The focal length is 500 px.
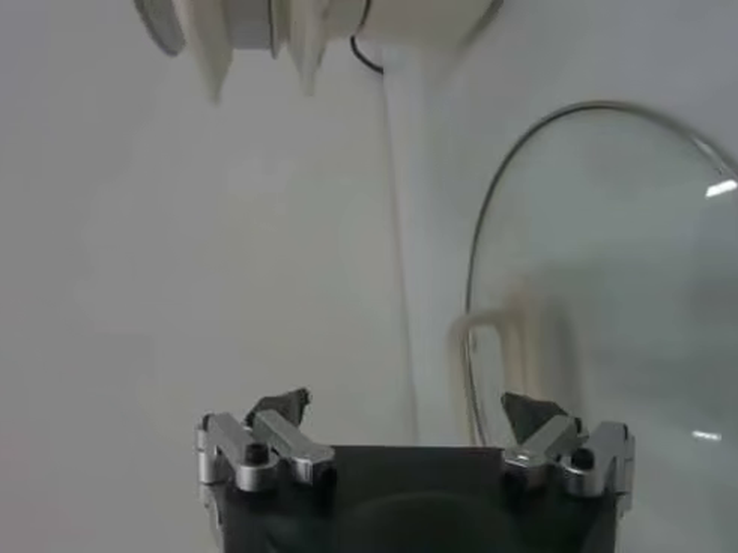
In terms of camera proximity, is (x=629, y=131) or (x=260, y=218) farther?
(x=260, y=218)

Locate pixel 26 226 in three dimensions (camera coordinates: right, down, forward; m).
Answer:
(-0.394, -0.058, 0.579)

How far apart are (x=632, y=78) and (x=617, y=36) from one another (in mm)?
22

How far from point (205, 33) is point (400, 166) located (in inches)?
13.95

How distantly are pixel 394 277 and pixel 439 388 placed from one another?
16.0 cm

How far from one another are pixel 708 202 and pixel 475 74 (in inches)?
8.76

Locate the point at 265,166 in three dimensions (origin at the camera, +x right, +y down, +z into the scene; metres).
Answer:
(-0.127, -0.136, 0.614)

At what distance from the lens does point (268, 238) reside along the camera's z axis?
0.613 m

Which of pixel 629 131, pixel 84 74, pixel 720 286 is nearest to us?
pixel 720 286

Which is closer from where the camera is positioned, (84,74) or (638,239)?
(638,239)

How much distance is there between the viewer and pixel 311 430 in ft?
2.006

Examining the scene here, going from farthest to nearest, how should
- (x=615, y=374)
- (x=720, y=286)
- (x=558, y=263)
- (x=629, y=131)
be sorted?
(x=558, y=263), (x=615, y=374), (x=629, y=131), (x=720, y=286)

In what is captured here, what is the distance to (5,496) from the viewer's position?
571mm

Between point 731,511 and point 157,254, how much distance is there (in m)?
0.581

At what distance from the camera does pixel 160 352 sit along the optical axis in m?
0.594

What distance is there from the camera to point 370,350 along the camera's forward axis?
0.623 m

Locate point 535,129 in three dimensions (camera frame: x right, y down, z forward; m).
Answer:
(0.100, -0.088, 0.293)

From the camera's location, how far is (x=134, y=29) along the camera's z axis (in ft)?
1.938

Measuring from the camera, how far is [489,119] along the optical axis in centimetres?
35.1

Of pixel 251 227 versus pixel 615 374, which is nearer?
pixel 615 374

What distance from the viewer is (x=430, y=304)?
0.535 m

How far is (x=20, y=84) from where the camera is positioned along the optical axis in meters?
0.577

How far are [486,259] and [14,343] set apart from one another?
0.541 meters
